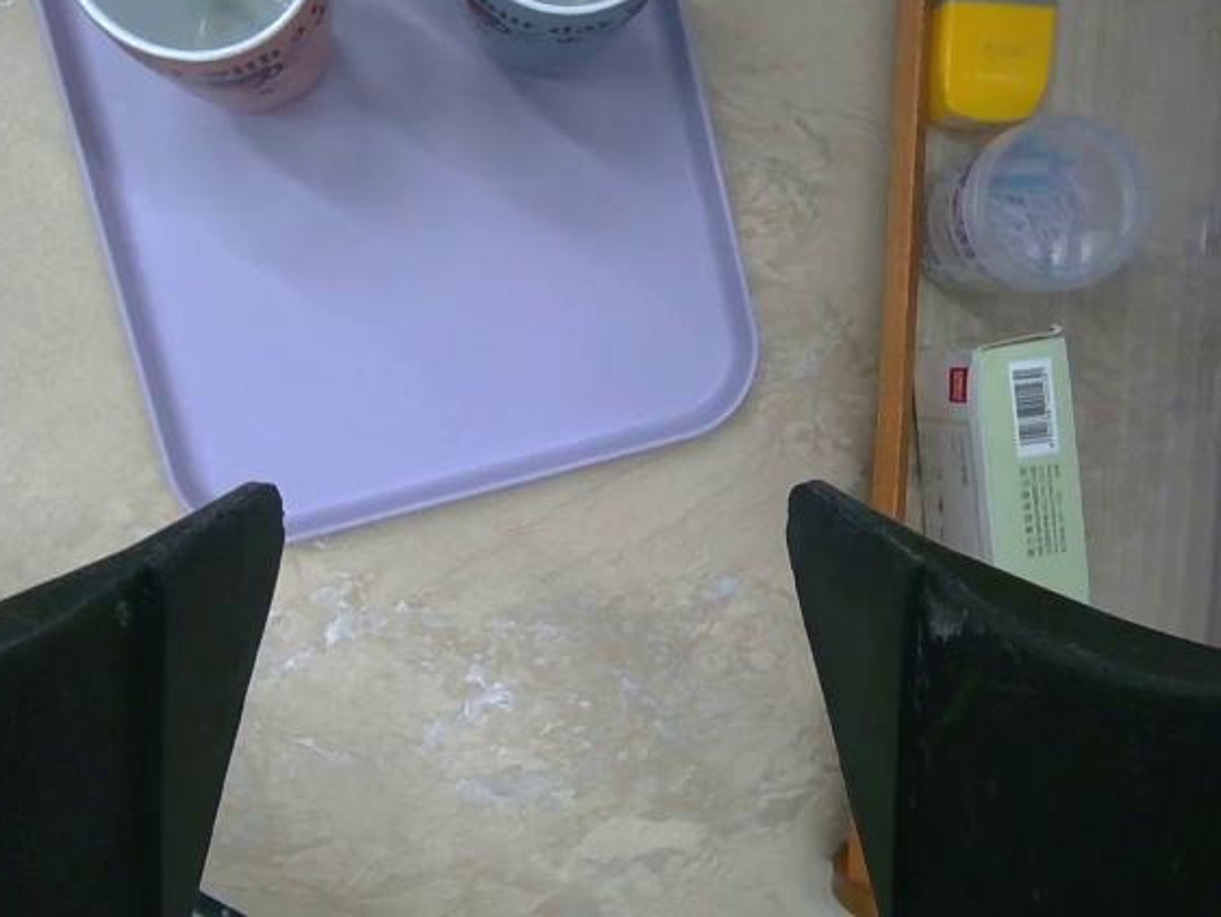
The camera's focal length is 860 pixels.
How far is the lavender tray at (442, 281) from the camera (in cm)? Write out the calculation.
Actual span ≈ 22.2 cm
Edge pixels: (97, 221), (694, 64)
Span in the image = √((694 − 97)² + (221 − 64)²) = 617 px
Distance from the camera = focal length × actual span ÷ span in the image = 860 × 22.2 ÷ 617 = 30.9 cm
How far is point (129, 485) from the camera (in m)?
0.311
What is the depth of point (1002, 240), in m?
0.294
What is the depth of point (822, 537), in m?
0.132
